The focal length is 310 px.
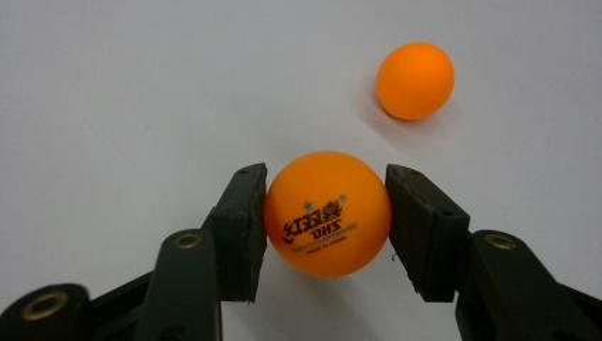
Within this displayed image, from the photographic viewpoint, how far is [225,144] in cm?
15.8

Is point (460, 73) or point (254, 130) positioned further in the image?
point (460, 73)

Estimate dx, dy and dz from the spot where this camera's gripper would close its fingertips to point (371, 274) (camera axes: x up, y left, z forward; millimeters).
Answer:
(-40, -23, 26)

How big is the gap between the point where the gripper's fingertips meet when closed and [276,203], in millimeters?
39

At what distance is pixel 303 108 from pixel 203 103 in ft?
0.178

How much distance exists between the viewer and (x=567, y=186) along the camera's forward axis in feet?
0.562

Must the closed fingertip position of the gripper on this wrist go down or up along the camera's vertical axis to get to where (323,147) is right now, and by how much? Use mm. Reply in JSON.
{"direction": "up", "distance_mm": 19}

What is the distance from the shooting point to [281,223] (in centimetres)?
7.4

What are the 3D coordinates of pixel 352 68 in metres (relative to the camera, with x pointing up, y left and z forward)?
(0.063, -0.032, 0.191)

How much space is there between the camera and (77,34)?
0.177 meters

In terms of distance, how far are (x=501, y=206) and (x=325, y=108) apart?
0.107 metres

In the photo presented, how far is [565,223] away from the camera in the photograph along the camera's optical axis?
16.1cm

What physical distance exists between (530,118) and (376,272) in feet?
0.470

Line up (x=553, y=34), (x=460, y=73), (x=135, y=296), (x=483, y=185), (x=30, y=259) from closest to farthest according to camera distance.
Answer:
(x=135, y=296)
(x=30, y=259)
(x=483, y=185)
(x=460, y=73)
(x=553, y=34)

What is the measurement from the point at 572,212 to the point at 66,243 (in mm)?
248

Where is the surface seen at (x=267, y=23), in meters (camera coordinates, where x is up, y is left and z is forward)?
(0.095, 0.021, 0.199)

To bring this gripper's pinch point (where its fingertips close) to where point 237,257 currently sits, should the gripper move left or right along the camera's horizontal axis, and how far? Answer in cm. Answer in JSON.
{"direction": "left", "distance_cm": 2.3}

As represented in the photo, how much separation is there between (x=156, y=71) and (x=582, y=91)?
0.272 meters

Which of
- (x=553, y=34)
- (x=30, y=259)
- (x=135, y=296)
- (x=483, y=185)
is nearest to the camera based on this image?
(x=135, y=296)

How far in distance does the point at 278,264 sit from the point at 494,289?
0.095 metres

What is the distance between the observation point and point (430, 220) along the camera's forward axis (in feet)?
0.222

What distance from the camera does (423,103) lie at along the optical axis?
0.155 metres

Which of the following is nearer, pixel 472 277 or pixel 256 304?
pixel 472 277

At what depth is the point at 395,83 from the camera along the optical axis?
15.6cm

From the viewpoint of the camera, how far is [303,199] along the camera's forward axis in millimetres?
72

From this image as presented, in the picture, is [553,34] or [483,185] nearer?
[483,185]

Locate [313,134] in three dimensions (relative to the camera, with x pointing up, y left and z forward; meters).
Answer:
(0.019, -0.007, 0.167)
